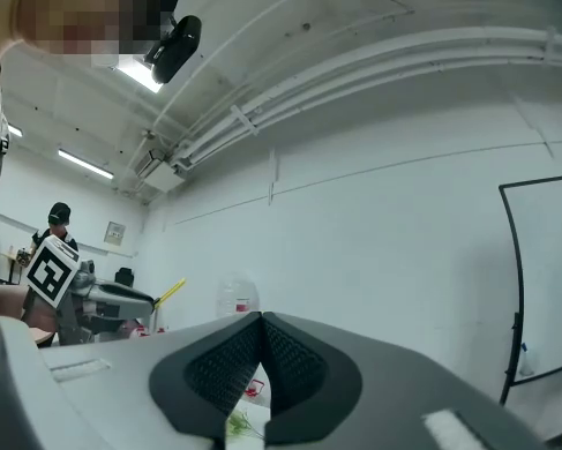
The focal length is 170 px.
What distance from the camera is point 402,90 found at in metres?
1.21

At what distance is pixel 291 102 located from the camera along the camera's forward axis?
1266mm

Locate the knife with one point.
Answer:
(171,289)

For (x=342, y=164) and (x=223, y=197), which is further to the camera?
(x=223, y=197)

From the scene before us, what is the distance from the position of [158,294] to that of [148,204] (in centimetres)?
300.6

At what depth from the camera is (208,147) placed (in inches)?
71.68

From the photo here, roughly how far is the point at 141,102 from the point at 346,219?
9.259 feet

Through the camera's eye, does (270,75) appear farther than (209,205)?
No

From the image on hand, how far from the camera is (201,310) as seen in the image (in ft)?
5.45

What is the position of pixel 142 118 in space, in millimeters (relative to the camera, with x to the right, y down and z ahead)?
(-1945, -1562, 1849)

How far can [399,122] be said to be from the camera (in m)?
1.15

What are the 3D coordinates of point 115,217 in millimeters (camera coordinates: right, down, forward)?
(-4163, -225, 3358)

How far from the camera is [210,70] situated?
62.23 inches

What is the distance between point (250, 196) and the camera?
5.850 ft

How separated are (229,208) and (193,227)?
0.75 meters

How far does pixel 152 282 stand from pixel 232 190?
90.49 inches

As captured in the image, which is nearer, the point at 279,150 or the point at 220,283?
the point at 220,283

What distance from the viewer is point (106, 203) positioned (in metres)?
3.17
